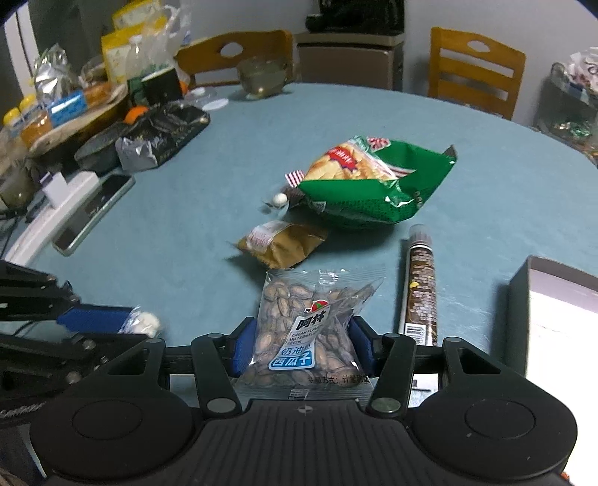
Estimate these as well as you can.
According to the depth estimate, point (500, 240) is 22.3cm from the camera.
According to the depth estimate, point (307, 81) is 102.7cm from the camera.
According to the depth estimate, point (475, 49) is 75.7cm from the camera.
